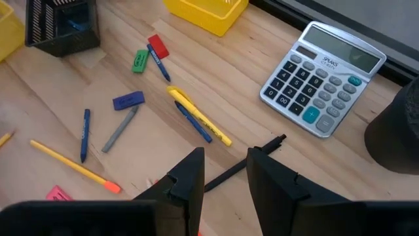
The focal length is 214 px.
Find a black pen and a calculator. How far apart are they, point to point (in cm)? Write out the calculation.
Black pen: pixel (231, 171), depth ~ 29.5 cm
Calculator: pixel (324, 78), depth ~ 31.4 cm
Difference in the image plane ~ 19.2 cm
Depth difference = 31.4 - 29.5 = 1.9 cm
Total distance = sqrt(difference in the image plane**2 + depth difference**2) = sqrt(19.2**2 + 1.9**2) = 19.3 cm
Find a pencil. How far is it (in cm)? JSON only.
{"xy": [73, 166], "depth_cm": 31.8}
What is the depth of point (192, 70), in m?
0.364
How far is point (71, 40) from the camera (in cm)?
35.9
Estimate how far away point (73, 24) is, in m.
0.419
